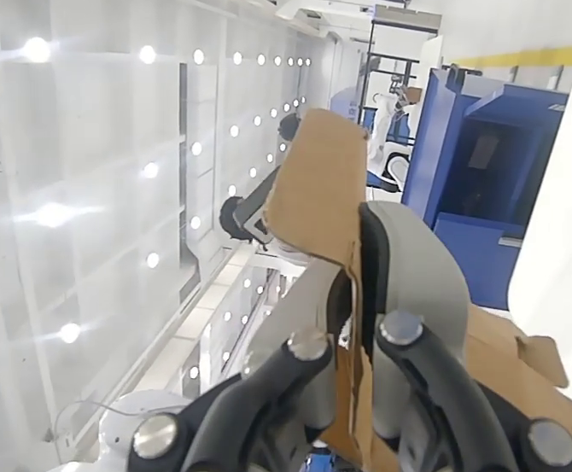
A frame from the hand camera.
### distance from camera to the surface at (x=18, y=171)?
approx. 165 inches

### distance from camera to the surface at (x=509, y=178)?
approx. 44 inches

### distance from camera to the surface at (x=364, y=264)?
approx. 4 inches

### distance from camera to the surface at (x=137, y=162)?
approx. 223 inches

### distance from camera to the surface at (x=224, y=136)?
approx. 287 inches

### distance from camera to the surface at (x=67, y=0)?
approx. 177 inches

